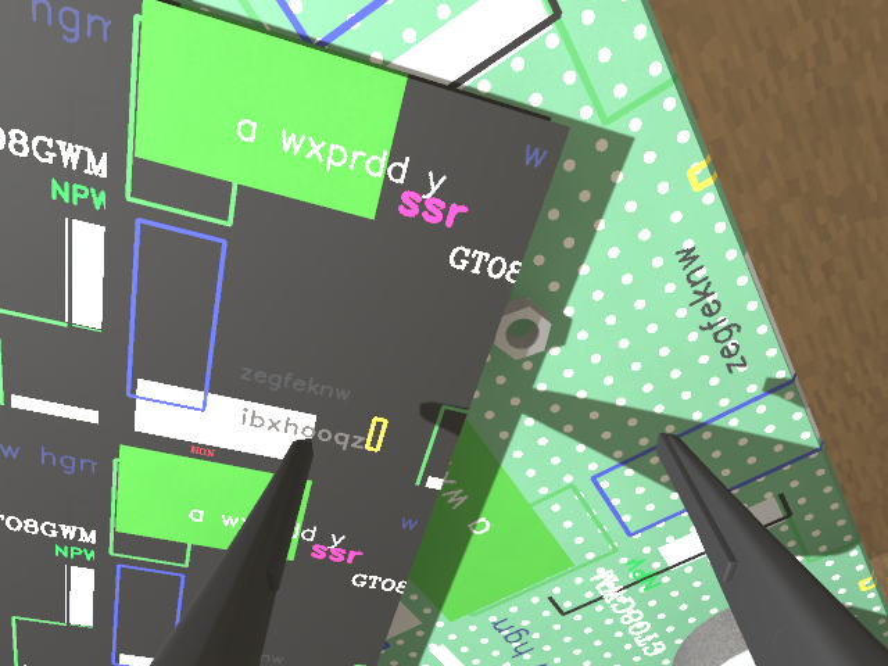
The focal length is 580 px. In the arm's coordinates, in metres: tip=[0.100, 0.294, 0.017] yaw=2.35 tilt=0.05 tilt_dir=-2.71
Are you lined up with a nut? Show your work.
Nut: at (529, 339)
Where the gripper would land: (474, 379)
Offset right in the image ≈ 0.016 m
Offset up in the image ≈ 0.003 m
Image right, in the arm's axes = (cos(yaw), sin(yaw)) = (cos(2.35), sin(2.35)) = (-0.703, 0.711)
Image up, in the arm's axes = (-sin(yaw), cos(yaw)) = (-0.711, -0.703)
Move = offset right × image right + offset up × image up = 0.016 × (-0.703, 0.711) + 0.003 × (-0.711, -0.703) = (-0.013, 0.009) m
Goal = tip + move = (0.100, 0.294) + (-0.013, 0.009) = (0.087, 0.303) m
Distance to move = √((-0.013)² + 0.009²) = 0.016 m
Lined up (within 0.02 m)? 0.016 < 0.02, so yes
